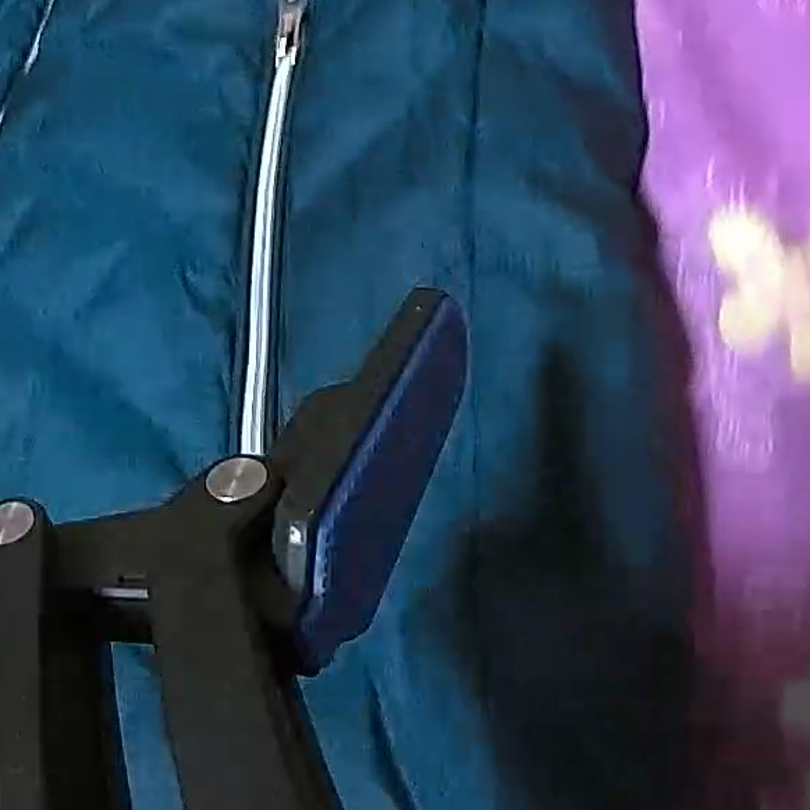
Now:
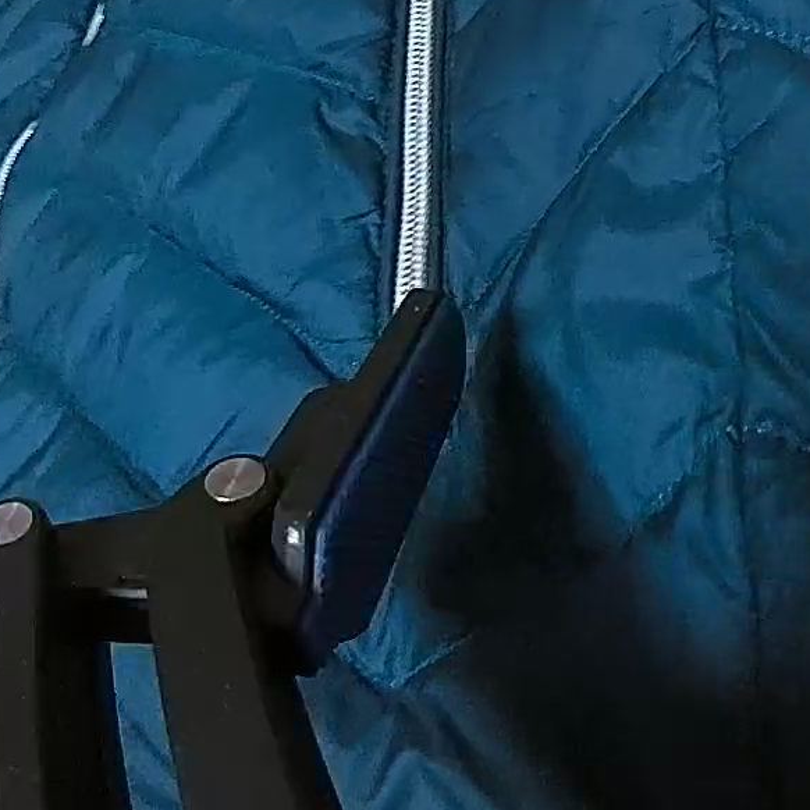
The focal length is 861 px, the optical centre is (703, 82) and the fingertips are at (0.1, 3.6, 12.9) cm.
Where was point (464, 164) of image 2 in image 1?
[292, 335]
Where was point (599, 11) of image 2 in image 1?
[392, 229]
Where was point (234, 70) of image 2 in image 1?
[115, 223]
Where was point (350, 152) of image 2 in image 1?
[207, 310]
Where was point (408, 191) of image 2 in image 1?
[253, 347]
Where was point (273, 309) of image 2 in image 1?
[151, 431]
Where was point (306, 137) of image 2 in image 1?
[174, 292]
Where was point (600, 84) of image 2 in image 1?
[391, 288]
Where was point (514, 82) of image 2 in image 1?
[331, 276]
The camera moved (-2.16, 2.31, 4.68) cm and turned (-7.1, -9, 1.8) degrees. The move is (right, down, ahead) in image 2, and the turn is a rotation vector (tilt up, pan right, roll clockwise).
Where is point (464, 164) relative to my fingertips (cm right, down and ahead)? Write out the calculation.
Same point in image 1: (292, 335)
Lens distortion: too large to triangulate
Depth by eye ≈ 15.5 cm
Right of the camera = (x − centre x) × depth ÷ focal length = (464 − 703) × 15.5 ÷ 861 = -4.3 cm
Down from the camera = (y − centre y) × depth ÷ focal length = (164 − 82) × 15.5 ÷ 861 = 1.5 cm
From the fingertips = (right, down, depth) − fingertips = (-4.3, 1.5, 15.5) − (0.1, 3.6, 12.9) = (-4.4, -2.1, 2.6) cm
Between the fingers? no
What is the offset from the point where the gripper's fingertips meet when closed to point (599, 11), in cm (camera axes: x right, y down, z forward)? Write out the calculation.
Same point in image 1: (392, 229)
Lens distortion: too large to triangulate
Depth by eye ≈ 14.9 cm
Right of the camera = (x − centre x) × depth ÷ focal length = (599 − 703) × 14.9 ÷ 861 = -1.8 cm
Down from the camera = (y − centre y) × depth ÷ focal length = (11 − 82) × 14.9 ÷ 861 = -1.2 cm
From the fingertips = (right, down, depth) − fingertips = (-1.8, -1.2, 14.9) − (0.1, 3.6, 12.9) = (-1.9, -4.8, 2.0) cm
Between the fingers? no
